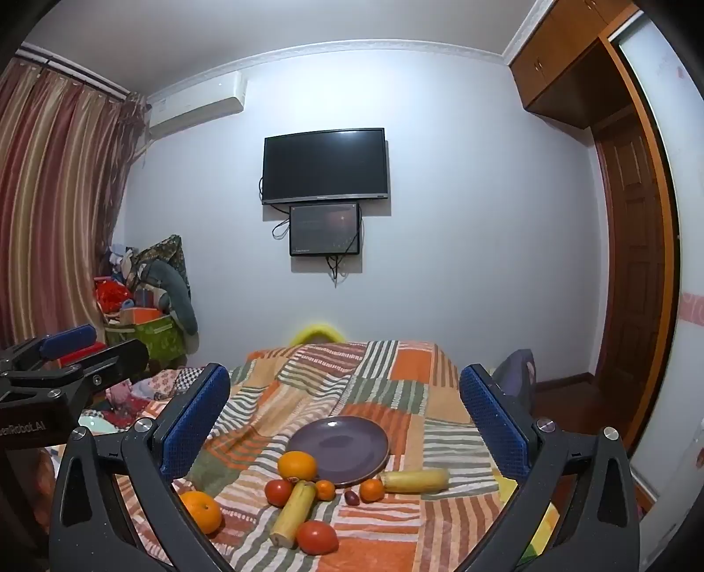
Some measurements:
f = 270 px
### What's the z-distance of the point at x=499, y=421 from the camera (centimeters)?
It's 8.0 cm away.

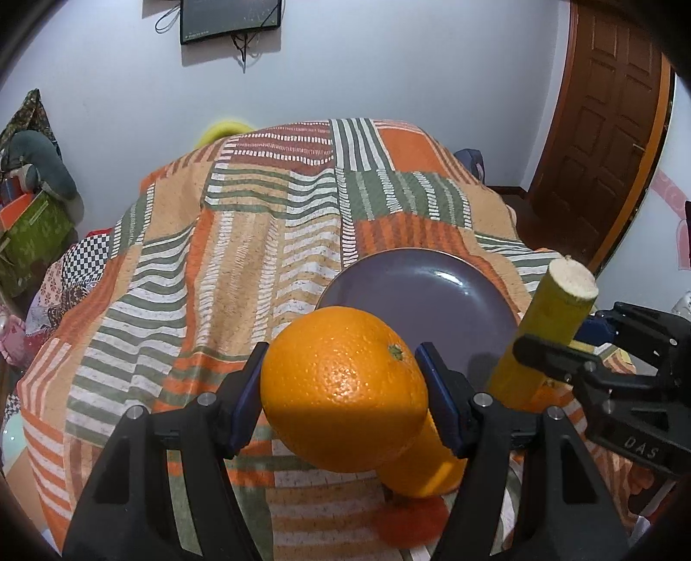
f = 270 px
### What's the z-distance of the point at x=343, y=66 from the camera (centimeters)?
It's 88.8 cm away.

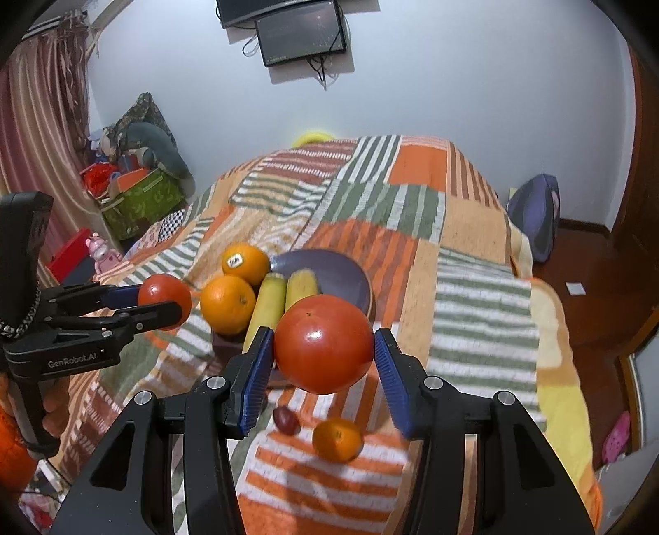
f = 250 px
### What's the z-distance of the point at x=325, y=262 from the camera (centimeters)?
It's 31.9 cm away.

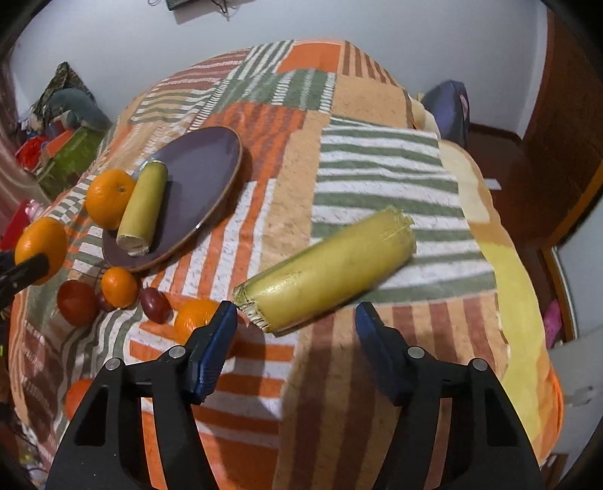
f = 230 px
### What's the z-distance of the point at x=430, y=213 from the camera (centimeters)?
It's 15.9 cm away.

